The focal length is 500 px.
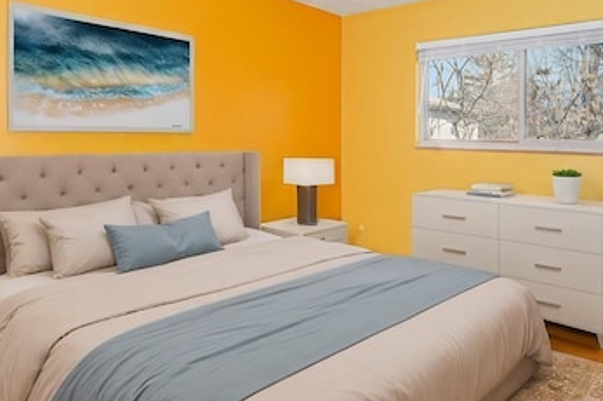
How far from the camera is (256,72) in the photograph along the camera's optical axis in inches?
167

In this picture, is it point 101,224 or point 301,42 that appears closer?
point 101,224

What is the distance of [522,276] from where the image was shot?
11.2 ft

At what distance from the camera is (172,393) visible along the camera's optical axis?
60.9 inches

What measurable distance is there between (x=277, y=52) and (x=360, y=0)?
3.00 ft

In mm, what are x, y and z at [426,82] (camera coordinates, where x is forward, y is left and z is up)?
(4463, -1163, 1097)

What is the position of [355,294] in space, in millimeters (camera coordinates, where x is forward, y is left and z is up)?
(2340, -257, -416)

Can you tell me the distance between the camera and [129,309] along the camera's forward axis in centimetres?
215

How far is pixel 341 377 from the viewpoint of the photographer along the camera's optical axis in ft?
5.31

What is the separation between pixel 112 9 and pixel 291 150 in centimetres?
190

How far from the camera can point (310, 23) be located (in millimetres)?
4657

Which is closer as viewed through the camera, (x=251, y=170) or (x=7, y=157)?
(x=7, y=157)

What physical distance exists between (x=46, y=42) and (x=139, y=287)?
66.5 inches

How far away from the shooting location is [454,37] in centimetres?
414

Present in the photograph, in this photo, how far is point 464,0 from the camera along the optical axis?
4.06 metres

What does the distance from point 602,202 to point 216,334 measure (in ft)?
9.42

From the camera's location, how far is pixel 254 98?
4.26 meters

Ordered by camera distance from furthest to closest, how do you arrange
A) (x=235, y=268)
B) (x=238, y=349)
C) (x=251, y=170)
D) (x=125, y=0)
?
(x=251, y=170) > (x=125, y=0) > (x=235, y=268) > (x=238, y=349)

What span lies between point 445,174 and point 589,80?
4.60ft

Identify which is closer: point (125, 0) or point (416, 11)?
point (125, 0)

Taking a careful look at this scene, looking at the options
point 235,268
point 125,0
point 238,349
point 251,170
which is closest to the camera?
point 238,349

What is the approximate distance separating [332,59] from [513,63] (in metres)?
1.80

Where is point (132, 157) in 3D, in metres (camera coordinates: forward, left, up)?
(3.46, 1.10, 0.31)
